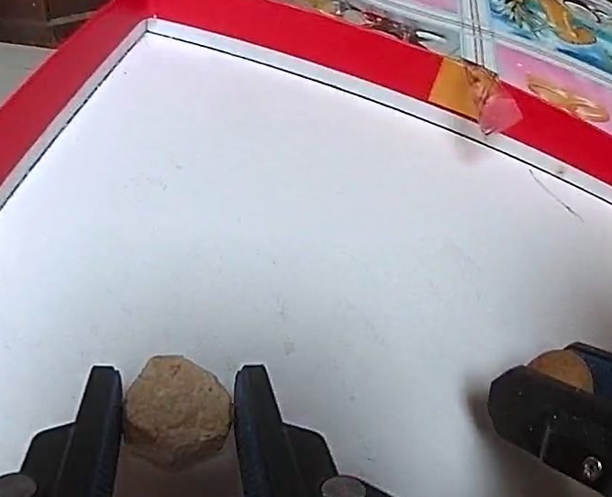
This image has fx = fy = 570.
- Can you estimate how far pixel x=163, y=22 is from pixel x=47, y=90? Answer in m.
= 0.075
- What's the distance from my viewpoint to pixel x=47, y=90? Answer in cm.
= 16.1
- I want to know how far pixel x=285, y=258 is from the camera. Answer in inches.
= 6.6
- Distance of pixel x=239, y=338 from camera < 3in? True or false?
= False.
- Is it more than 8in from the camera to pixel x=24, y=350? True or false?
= False.
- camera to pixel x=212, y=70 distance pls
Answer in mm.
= 213
